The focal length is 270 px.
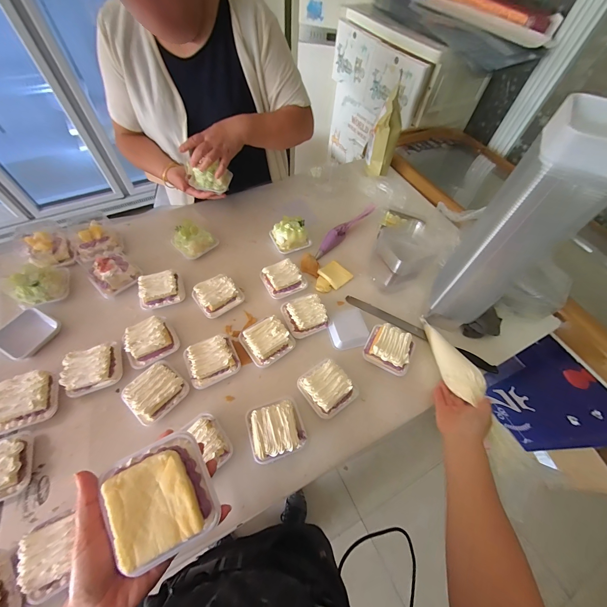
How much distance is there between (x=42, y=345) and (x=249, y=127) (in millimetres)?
675

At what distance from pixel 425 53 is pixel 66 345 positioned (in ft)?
4.88

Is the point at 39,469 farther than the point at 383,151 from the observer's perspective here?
No

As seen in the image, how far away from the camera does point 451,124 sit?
52.66 inches

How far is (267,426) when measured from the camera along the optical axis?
1.603 feet

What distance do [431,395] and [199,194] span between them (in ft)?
2.53

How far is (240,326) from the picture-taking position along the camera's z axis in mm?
641

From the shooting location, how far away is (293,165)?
83.76 inches

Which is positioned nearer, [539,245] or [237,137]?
[539,245]

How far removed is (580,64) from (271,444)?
63.46 inches

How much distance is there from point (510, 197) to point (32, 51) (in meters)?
2.19

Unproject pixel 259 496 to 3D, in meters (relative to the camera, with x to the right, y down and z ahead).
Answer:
(-0.073, 0.322, 0.457)

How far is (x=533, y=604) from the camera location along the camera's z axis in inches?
10.40

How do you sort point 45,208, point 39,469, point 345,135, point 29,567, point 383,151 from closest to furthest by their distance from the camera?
point 29,567 < point 39,469 < point 383,151 < point 345,135 < point 45,208

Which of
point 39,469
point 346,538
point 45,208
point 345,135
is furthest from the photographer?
point 45,208

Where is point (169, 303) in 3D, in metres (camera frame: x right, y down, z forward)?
(-0.314, 0.001, 0.645)

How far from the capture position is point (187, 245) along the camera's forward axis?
0.71 m

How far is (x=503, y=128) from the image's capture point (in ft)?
4.12

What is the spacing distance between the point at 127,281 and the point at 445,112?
1514 millimetres

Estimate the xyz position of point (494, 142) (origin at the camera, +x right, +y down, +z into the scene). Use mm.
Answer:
(903, -761, 1299)

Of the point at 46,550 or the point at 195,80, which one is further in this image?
the point at 195,80

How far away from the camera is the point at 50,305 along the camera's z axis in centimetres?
62.5

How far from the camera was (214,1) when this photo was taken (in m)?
0.62
